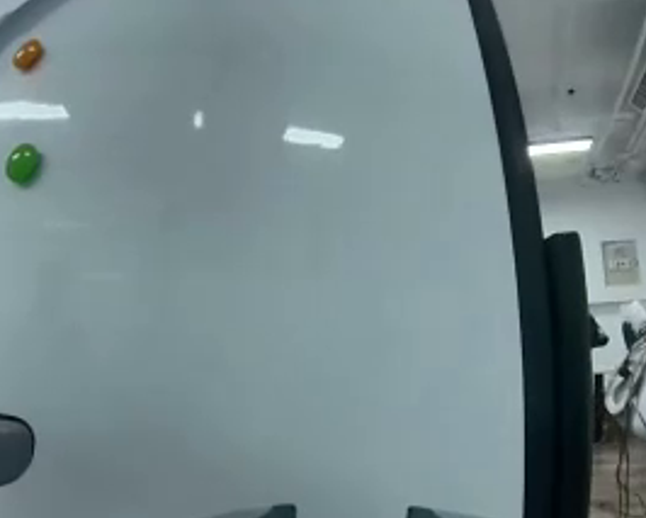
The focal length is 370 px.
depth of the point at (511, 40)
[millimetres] 2749 mm
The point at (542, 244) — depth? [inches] 7.9 in
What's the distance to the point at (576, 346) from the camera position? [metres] 0.176 m
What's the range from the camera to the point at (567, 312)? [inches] 7.2 in
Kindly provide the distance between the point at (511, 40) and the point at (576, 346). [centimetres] 351.8 cm
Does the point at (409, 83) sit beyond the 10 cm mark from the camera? Yes
